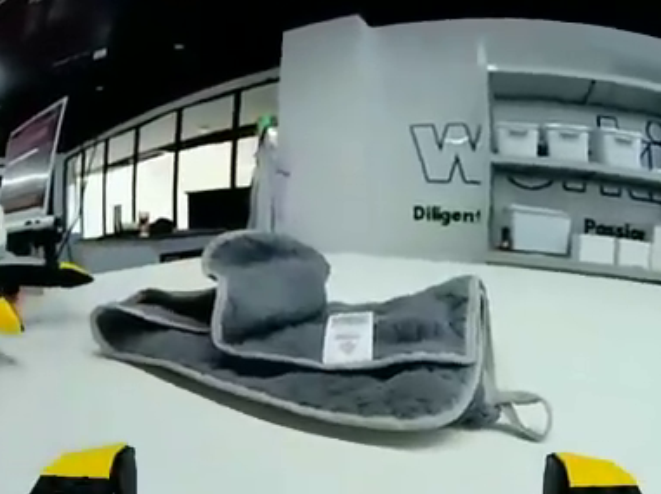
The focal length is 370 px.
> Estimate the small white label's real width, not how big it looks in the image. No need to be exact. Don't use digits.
Three centimetres
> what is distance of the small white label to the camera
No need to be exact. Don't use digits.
Twenty-three centimetres
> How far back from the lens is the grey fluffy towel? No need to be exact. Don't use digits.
Twenty-five centimetres
